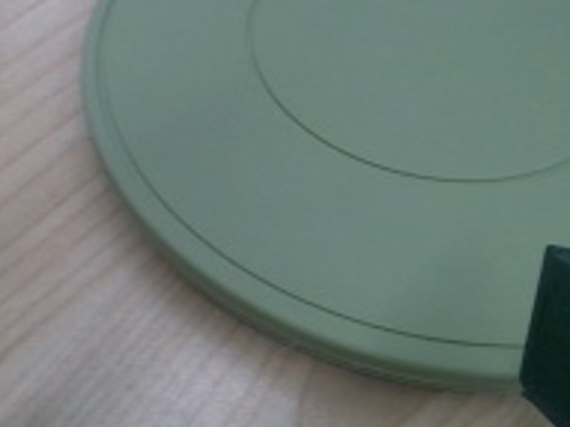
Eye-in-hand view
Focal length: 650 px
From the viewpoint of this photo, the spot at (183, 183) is 0.136 m away.
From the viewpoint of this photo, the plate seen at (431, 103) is 0.153 m away.
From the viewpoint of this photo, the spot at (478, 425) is 0.125 m away.
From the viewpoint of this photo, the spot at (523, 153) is 0.147 m away.
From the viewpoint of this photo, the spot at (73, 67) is 0.167 m away.
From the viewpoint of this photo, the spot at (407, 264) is 0.130 m away.
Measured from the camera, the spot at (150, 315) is 0.129 m away.
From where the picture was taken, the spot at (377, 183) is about 0.140 m away.
